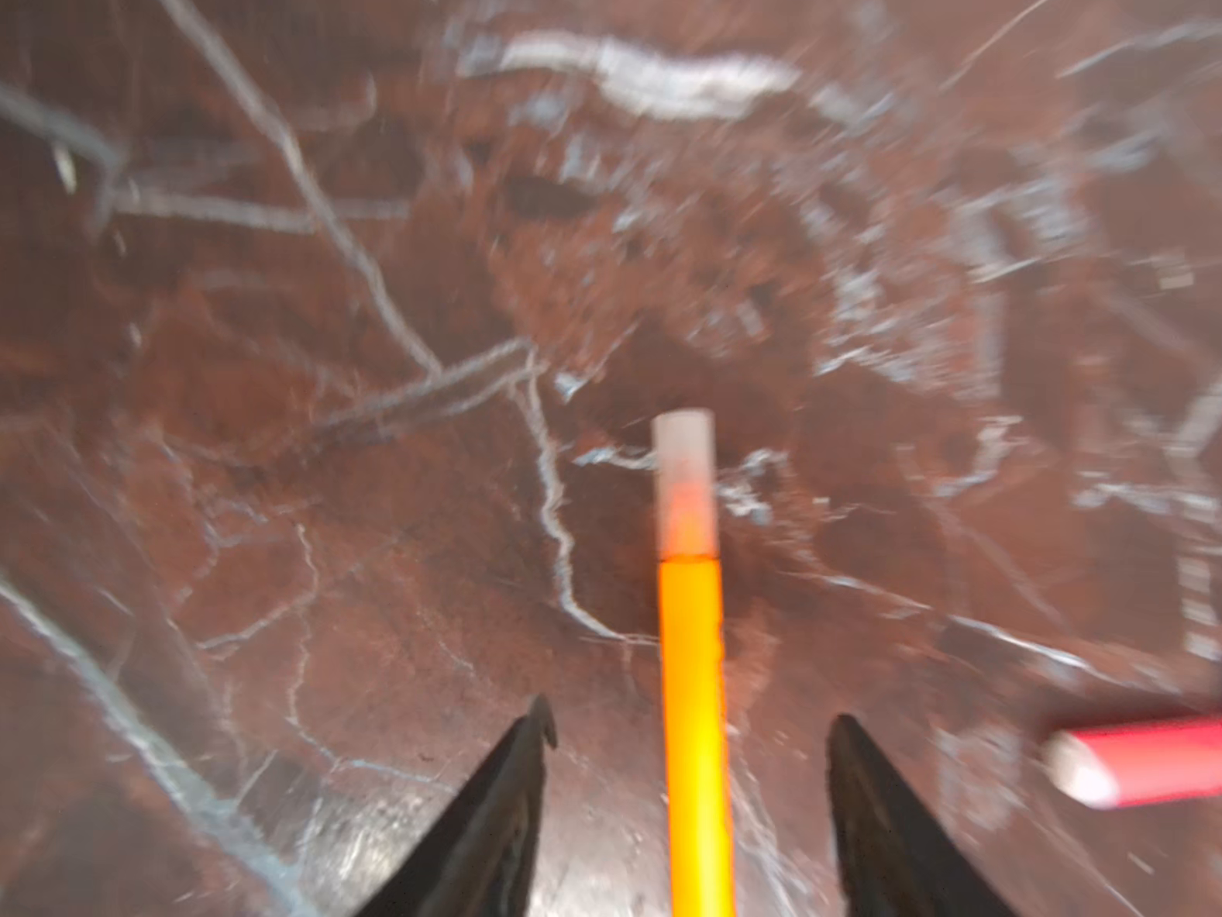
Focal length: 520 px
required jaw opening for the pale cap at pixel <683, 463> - 16 millimetres
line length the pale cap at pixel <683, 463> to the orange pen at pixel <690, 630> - 39 millimetres
